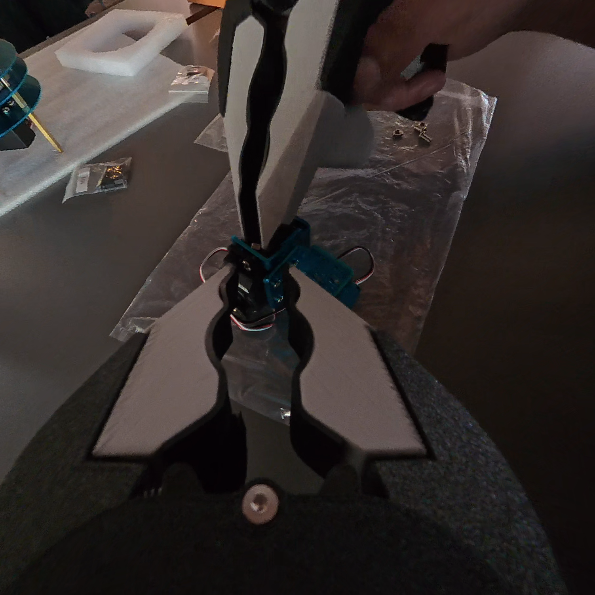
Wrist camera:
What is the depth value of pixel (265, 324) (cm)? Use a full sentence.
The camera is separated from pixel (265, 324) by 19.2cm.
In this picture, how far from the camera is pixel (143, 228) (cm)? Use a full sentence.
From where the picture was taken, pixel (143, 228) is about 24.0cm away.
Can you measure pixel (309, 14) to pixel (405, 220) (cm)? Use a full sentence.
Pixel (309, 14) and pixel (405, 220) are 13.7cm apart.
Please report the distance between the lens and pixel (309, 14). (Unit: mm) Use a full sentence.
Pixel (309, 14) has a depth from the camera of 118mm.
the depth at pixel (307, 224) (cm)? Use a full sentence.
The camera is separated from pixel (307, 224) by 15.5cm.
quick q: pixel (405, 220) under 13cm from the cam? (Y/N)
N.
